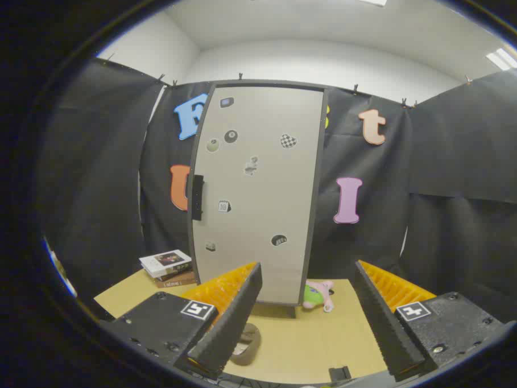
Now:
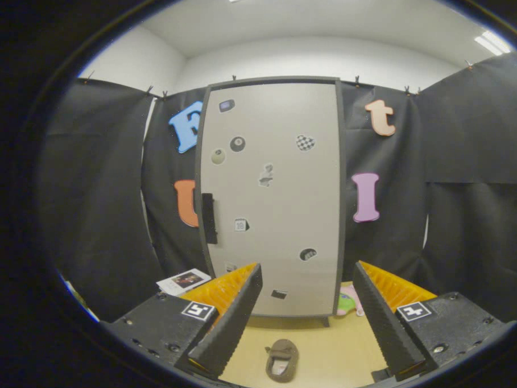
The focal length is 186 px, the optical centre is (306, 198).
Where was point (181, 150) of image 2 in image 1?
[181, 137]
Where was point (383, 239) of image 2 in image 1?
[361, 243]
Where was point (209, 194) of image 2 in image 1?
[200, 176]
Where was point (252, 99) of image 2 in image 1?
[249, 99]
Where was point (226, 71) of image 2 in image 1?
[235, 68]
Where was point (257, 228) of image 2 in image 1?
[237, 210]
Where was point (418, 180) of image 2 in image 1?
[402, 189]
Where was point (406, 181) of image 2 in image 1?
[389, 189]
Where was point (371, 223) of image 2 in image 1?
[350, 226]
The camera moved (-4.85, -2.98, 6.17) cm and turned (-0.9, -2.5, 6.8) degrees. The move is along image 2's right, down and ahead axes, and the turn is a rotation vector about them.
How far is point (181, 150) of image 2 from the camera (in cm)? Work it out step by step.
Match in image 1: (181, 137)
Lens distortion: too large to triangulate
Depth ≈ 93.2 cm
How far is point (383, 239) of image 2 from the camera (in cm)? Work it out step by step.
Match in image 1: (361, 243)
Lens distortion: too large to triangulate
Depth ≈ 106.4 cm
